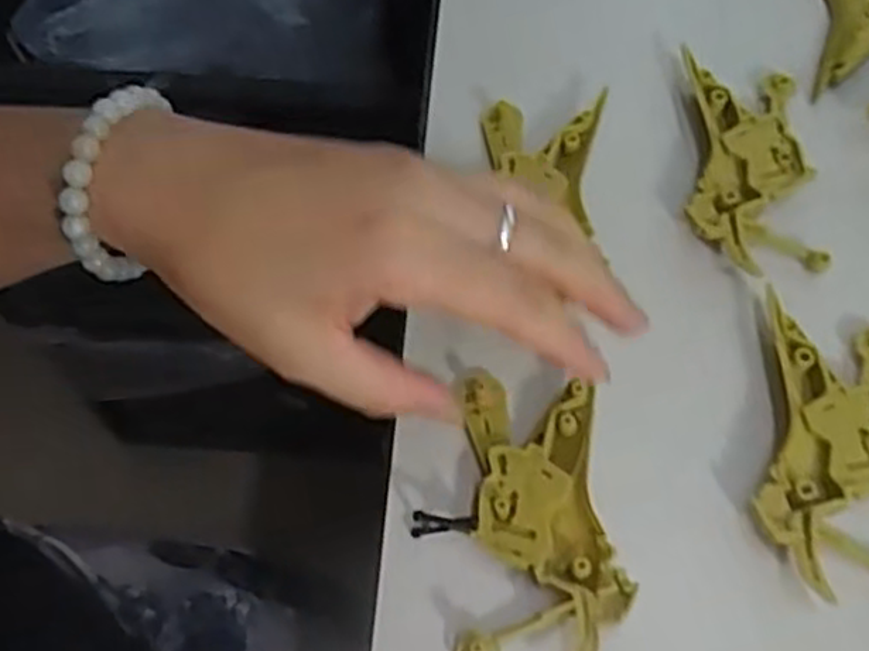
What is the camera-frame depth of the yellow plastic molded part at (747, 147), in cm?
36.3
